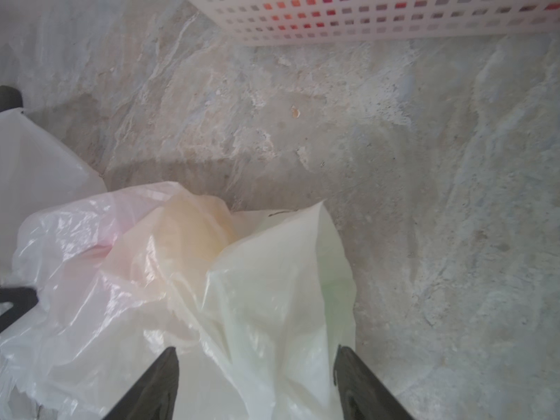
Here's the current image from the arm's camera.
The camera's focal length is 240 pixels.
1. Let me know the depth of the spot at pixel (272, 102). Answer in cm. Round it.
Somewhere near 24cm.
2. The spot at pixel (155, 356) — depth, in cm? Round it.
Looks like 16cm.
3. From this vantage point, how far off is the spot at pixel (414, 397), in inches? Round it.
Roughly 7in from the viewpoint.
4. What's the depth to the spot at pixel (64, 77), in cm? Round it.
37cm from the camera.
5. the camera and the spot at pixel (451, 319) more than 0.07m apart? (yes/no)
Yes
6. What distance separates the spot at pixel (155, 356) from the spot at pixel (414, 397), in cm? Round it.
Just about 19cm.
